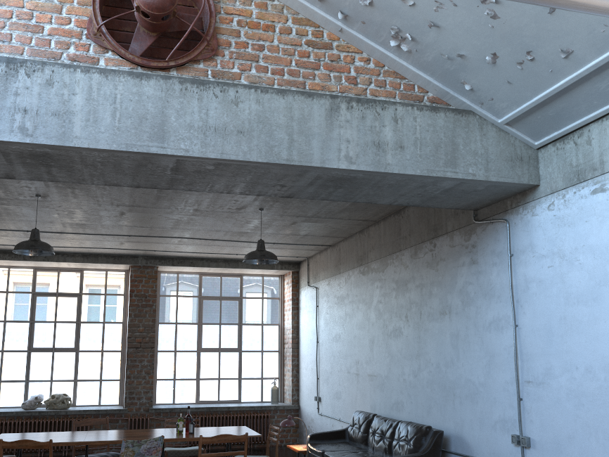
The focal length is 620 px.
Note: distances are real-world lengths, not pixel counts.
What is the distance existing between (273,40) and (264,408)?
9.17 m

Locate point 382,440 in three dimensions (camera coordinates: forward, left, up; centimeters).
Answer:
(804, -101, -275)

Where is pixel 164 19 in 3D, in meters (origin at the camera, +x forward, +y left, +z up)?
(5.39, 1.20, 1.80)

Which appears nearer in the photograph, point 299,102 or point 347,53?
point 299,102

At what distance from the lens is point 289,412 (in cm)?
1312

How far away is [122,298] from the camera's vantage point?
13.4 meters

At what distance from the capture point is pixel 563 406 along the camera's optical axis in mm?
5400

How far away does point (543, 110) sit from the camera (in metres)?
5.43

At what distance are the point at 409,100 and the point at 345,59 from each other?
2.30 feet

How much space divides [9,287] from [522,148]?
1084 centimetres

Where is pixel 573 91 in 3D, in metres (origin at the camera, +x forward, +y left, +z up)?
(5.08, -2.16, 1.10)

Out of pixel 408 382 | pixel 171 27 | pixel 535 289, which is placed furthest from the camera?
pixel 408 382

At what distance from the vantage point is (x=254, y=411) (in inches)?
509

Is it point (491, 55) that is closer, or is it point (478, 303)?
point (491, 55)

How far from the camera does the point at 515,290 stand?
20.2 ft

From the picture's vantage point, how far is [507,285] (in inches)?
248

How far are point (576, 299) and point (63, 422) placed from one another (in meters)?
10.0

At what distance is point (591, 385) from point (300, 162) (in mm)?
3011

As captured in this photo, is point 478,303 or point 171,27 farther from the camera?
point 478,303

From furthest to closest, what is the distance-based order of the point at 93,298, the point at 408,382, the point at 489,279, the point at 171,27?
the point at 93,298 > the point at 408,382 > the point at 489,279 > the point at 171,27

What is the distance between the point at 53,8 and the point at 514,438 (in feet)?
18.4

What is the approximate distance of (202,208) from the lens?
8.76 m

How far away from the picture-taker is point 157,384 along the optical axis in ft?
43.4
